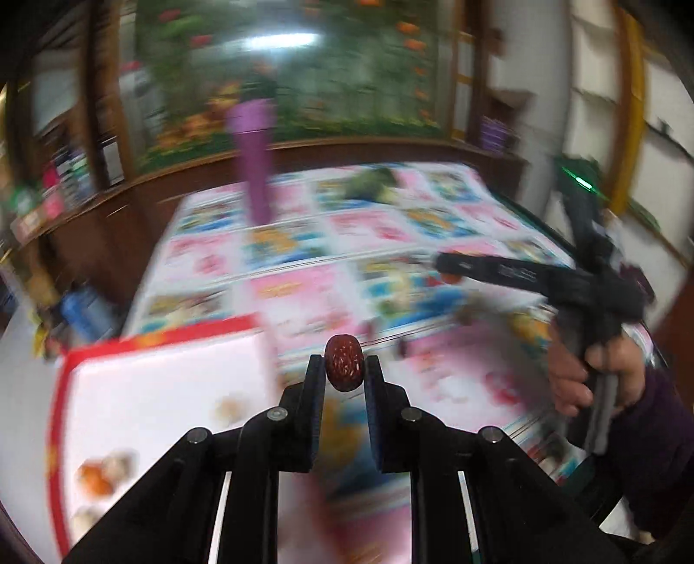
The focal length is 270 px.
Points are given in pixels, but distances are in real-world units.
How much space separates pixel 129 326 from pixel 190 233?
23.4 centimetres

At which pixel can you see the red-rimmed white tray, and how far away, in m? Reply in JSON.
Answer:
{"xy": [169, 382], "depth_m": 0.211}

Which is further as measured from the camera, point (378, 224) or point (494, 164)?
point (494, 164)

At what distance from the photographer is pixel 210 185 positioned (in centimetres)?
112.3

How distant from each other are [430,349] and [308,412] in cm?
20.8

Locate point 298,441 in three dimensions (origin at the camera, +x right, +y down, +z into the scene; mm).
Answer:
(-14, 45, 72)

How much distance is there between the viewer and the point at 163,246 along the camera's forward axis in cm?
39.1

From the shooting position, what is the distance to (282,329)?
0.282m

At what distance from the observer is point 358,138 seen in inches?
47.67

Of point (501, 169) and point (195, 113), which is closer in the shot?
point (195, 113)

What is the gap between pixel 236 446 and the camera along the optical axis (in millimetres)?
67

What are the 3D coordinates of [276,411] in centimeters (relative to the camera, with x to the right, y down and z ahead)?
(-2.2, 3.8, 8.0)

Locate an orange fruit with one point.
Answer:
(93,477)

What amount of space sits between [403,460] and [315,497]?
0.456 feet

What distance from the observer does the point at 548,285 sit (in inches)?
4.82

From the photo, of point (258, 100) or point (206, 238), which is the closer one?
point (258, 100)

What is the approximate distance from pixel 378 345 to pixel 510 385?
0.486ft

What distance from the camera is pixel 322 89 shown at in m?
1.061

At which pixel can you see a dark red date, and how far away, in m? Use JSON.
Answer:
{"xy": [344, 363], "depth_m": 0.118}

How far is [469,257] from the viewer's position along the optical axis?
192 millimetres
